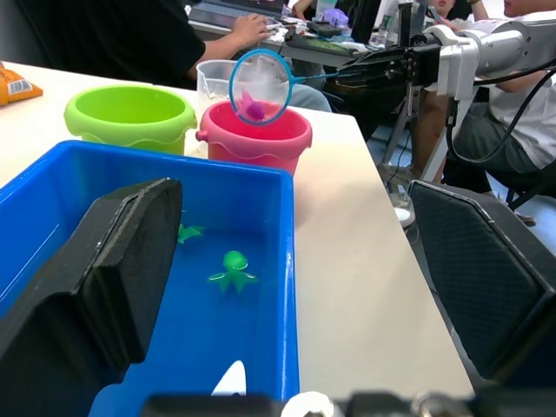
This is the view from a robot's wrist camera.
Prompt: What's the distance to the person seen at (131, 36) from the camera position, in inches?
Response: Maybe 34.7 inches.

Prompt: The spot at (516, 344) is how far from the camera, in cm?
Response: It's roughly 6.2 centimetres from the lens.

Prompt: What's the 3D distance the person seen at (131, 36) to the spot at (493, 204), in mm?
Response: Around 1015 millimetres, point to point.

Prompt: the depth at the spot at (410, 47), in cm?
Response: Close to 38.5 centimetres.

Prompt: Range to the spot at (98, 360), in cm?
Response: 6.4 centimetres, roughly.

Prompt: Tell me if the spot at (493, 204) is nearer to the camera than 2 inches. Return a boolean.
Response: false

